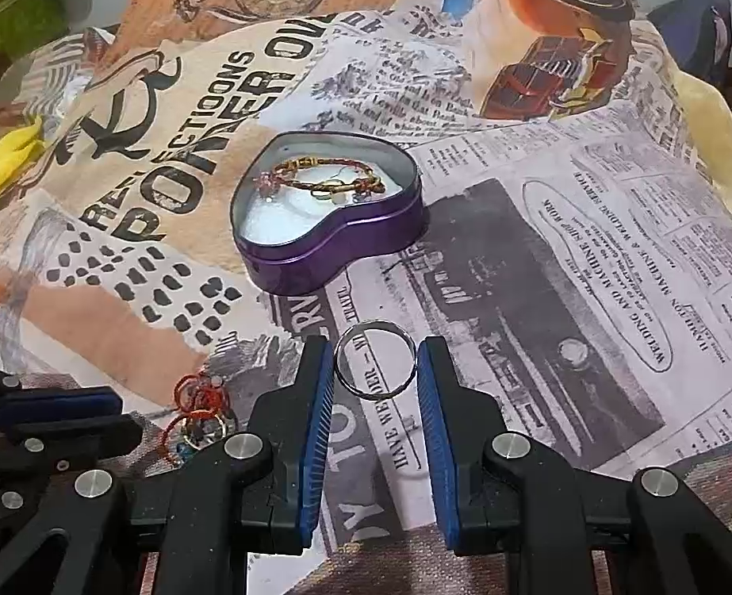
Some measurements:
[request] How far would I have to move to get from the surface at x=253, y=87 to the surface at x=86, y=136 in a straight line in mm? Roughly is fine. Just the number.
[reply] 140
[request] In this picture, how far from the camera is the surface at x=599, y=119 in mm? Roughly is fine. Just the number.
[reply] 317
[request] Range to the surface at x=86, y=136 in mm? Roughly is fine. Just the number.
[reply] 320
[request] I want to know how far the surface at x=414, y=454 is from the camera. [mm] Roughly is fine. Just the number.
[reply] 178
